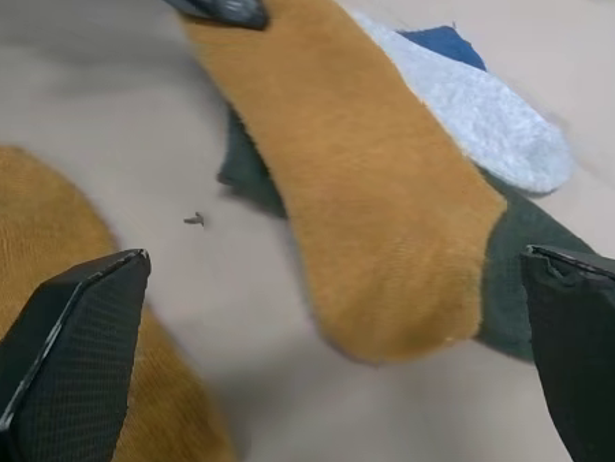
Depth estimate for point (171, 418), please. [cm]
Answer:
13.5 cm from the camera.
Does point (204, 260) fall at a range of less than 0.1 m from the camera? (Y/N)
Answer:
N
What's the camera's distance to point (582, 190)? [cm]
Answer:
Depth: 26.2 cm.
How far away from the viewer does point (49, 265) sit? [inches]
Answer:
I'd say 6.0 in.
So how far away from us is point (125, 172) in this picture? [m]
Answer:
The depth is 0.198 m.
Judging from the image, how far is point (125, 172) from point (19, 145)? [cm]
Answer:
Somewhere around 4.0 cm.
